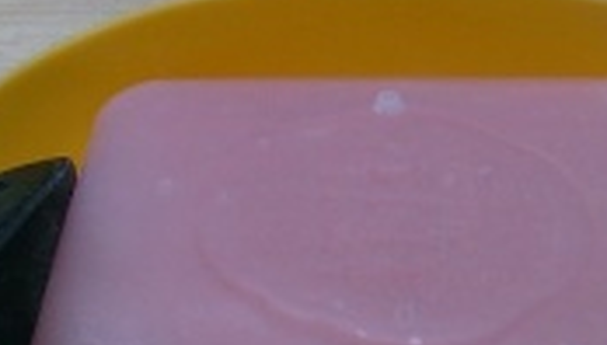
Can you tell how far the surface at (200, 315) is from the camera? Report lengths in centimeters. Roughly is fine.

7 cm

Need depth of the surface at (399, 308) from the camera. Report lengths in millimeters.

69 mm

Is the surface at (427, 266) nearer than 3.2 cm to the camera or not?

No

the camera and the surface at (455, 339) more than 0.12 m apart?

No

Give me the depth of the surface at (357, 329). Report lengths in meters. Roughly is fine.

0.07 m

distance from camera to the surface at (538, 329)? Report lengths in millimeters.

68 mm

